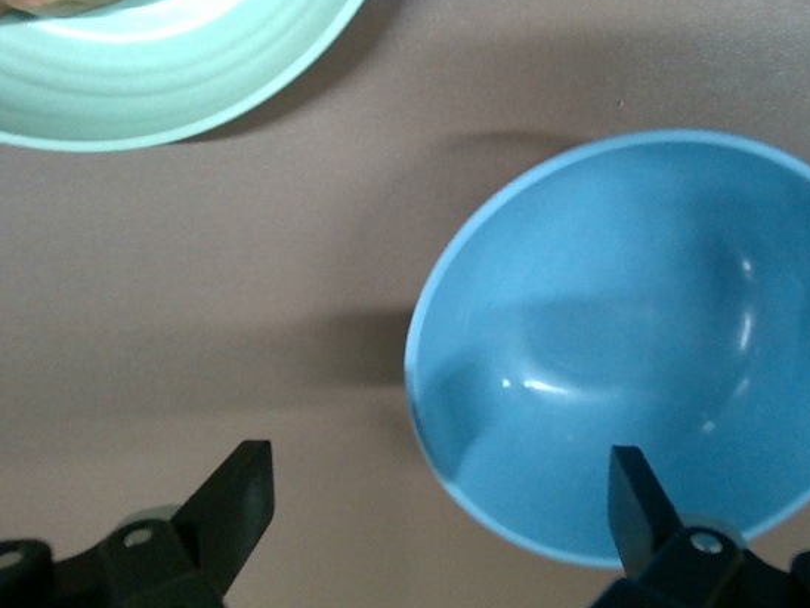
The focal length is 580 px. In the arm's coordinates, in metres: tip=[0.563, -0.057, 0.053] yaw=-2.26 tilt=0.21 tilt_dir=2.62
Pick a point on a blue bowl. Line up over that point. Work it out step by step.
Blue bowl: pixel (665, 327)
Going straight down, the gripper lands at: (441, 472)
Offset right in the picture ≈ 0.080 m
Offset up in the picture ≈ 0.023 m
Picture right, in the arm's axes = (cos(yaw), sin(yaw)) = (cos(-2.26), sin(-2.26)) = (-0.636, -0.772)
Picture up, in the arm's axes = (-sin(yaw), cos(yaw)) = (0.772, -0.636)
Move = offset right × picture right + offset up × picture up = 0.080 × (-0.636, -0.772) + 0.023 × (0.772, -0.636) = (-0.033, -0.076) m
Goal = tip + move = (0.563, -0.057) + (-0.033, -0.076) = (0.530, -0.133) m
Length of the move = √((-0.033)² + (-0.076)²) = 0.083 m
Lined up before moving (within 0.02 m)? 0.083 ≥ 0.02, so no
